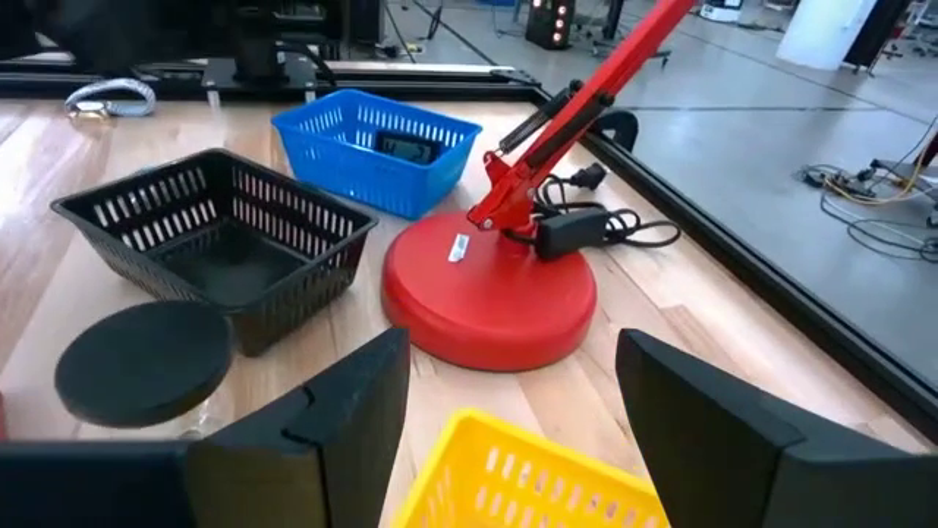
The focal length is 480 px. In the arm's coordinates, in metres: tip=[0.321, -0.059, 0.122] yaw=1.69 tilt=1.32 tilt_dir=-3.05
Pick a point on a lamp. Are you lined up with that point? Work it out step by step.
Lamp: pixel (491, 286)
Going straight down, the gripper lands: below the picture
Gap right in the picture ≈ 0.016 m
Gap up in the picture ≈ 0.163 m
Picture right, in the arm's axes = (cos(yaw), sin(yaw)) = (cos(1.69), sin(1.69)) = (-0.119, 0.993)
Picture up, in the arm's axes = (-sin(yaw), cos(yaw)) = (-0.993, -0.119)
Move = gap right · picture right + gap up · picture up = 0.016 · (-0.119, 0.993) + 0.163 · (-0.993, -0.119) = (-0.164, -0.004) m
New position = tip + move = (0.321, -0.059) + (-0.164, -0.004) = (0.157, -0.063) m
Length of the move = √((-0.164)² + (-0.004)²) = 0.164 m
Lined up (within 0.02 m)? 0.164 ≥ 0.02, so no
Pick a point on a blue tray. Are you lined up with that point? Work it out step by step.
Blue tray: pixel (352, 175)
Going straight down, the gripper lands: below the picture
Gap right in the picture ≈ -0.097 m
Gap up in the picture ≈ 0.288 m
Picture right, in the arm's axes = (cos(yaw), sin(yaw)) = (cos(1.69), sin(1.69)) = (-0.119, 0.993)
Picture up, in the arm's axes = (-sin(yaw), cos(yaw)) = (-0.993, -0.119)
Move = gap right · picture right + gap up · picture up = -0.097 · (-0.119, 0.993) + 0.288 · (-0.993, -0.119) = (-0.274, -0.131) m
New position = tip + move = (0.321, -0.059) + (-0.274, -0.131) = (0.047, -0.190) m
Length of the move = √((-0.274)² + (-0.131)²) = 0.304 m
Lined up (within 0.02 m)? 0.304 ≥ 0.02, so no
